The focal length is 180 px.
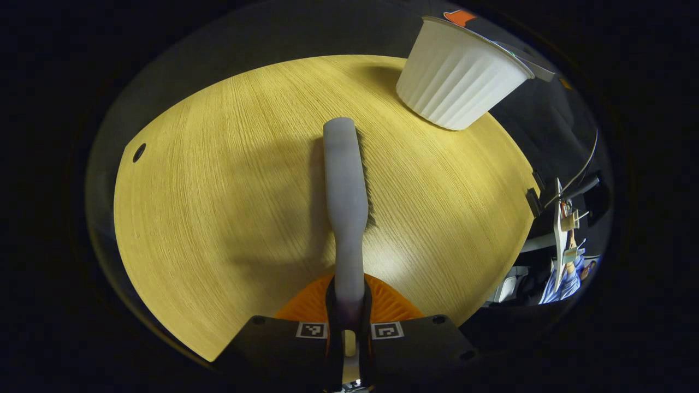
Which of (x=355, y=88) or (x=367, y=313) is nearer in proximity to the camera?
(x=367, y=313)

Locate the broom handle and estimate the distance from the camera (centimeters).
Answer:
(348, 262), 10.6 centimeters

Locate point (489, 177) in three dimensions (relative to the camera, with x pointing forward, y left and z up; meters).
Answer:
(0.217, -0.231, 0.041)

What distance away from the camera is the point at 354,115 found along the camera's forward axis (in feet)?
0.66

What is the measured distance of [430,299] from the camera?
15.2cm

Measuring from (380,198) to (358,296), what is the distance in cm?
11.0

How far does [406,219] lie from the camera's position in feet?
0.57

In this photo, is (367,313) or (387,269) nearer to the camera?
(367,313)

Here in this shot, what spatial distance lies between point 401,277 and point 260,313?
151mm

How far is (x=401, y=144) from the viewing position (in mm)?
199

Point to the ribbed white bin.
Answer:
(458, 82)

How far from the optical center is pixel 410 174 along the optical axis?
189mm

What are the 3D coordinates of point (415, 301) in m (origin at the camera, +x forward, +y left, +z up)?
(0.149, -0.072, -0.127)

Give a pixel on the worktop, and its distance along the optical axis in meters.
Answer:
(218, 207), 0.143 meters

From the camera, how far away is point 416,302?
14.9 cm

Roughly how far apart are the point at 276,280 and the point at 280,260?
0.02m

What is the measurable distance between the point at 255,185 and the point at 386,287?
0.16 metres

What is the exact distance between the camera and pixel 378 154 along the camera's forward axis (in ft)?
0.62

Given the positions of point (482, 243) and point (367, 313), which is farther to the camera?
point (482, 243)

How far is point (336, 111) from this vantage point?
0.650 feet
